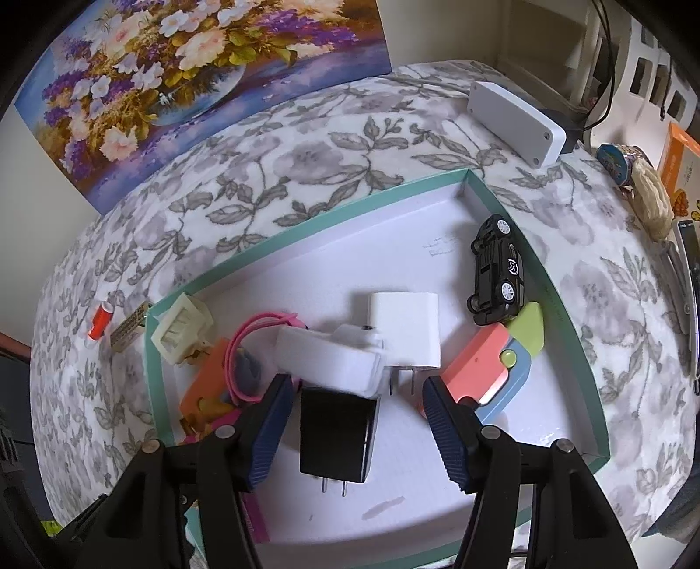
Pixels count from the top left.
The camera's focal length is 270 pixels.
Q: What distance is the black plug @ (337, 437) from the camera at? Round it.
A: 13 centimeters
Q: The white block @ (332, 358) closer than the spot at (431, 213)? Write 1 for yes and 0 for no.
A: 1
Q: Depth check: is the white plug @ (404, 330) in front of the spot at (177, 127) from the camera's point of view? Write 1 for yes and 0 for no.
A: 1
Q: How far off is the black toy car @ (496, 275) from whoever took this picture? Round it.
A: 14 centimeters
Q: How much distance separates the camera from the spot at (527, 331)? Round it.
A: 14 centimeters
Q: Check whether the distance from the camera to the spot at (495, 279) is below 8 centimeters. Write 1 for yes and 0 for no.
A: 0
